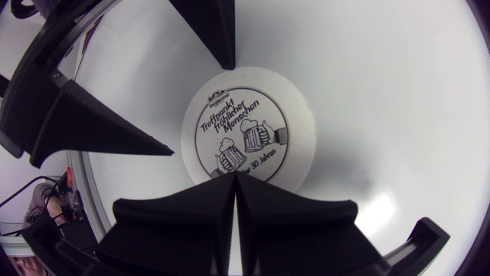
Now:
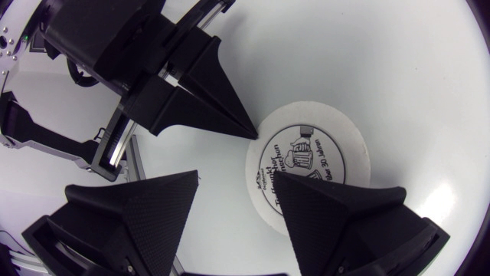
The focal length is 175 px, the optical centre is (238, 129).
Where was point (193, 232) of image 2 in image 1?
hidden
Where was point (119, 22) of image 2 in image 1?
moved
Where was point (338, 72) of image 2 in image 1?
[349, 41]
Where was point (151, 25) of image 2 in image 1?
out of view
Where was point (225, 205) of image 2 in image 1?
[184, 171]
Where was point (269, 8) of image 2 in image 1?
out of view
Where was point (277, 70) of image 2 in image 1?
[282, 23]
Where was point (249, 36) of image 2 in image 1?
out of view
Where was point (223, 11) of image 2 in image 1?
out of view
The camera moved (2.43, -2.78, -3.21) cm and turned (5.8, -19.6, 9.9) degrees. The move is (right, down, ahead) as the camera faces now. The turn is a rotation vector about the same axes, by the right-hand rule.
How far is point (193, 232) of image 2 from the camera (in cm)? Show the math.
Same point in image 1: hidden, so can't triangulate
Estimated depth ≈ 21.5 cm
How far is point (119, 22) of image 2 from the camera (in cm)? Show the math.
Same point in image 1: it moved, so can't triangulate
Estimated depth ≈ 3.7 cm
